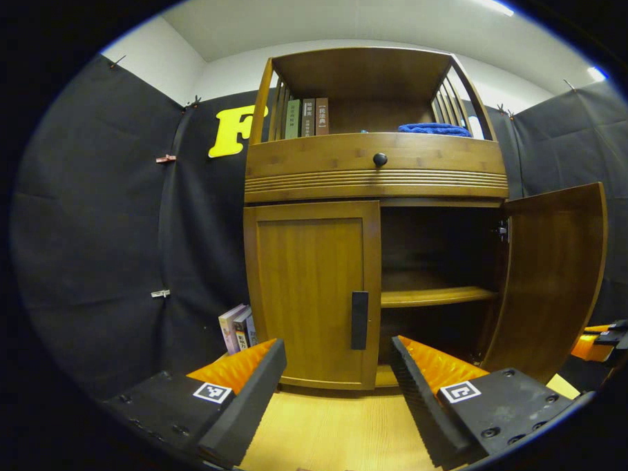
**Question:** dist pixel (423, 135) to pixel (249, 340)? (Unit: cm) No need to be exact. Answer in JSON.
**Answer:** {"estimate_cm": 81}

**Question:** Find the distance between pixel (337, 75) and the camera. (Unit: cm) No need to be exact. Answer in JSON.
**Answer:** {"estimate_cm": 59}

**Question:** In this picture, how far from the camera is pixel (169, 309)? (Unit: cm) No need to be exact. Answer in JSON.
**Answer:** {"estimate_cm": 93}

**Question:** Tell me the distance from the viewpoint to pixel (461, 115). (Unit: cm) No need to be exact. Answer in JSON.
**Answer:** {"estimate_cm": 51}

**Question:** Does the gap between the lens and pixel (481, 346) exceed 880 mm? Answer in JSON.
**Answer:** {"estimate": false}

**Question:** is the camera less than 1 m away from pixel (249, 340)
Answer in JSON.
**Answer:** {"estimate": true}

